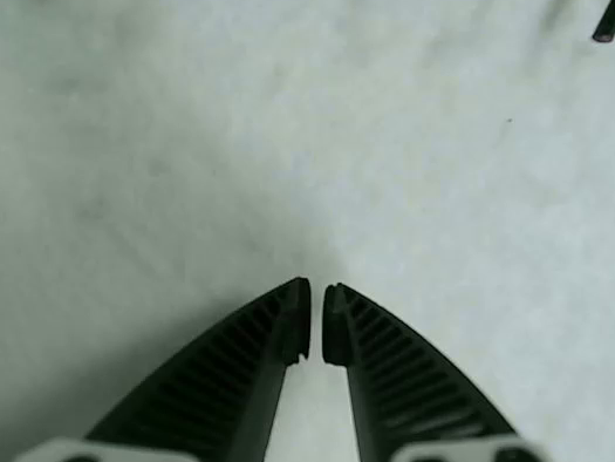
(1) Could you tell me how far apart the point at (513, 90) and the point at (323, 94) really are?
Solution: About 5.4 centimetres
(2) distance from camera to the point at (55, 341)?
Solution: About 13.6 centimetres
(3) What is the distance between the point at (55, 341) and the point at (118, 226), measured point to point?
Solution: About 3.2 centimetres
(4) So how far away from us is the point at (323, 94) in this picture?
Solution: About 14.4 centimetres
